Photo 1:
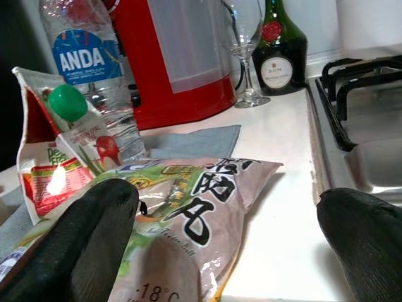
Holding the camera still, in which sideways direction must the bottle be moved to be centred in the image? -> left
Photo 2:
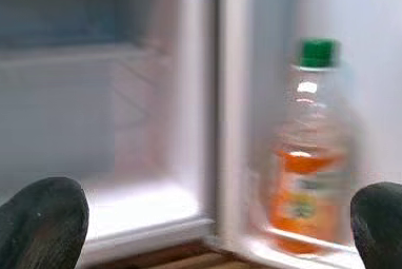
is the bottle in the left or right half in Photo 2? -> right
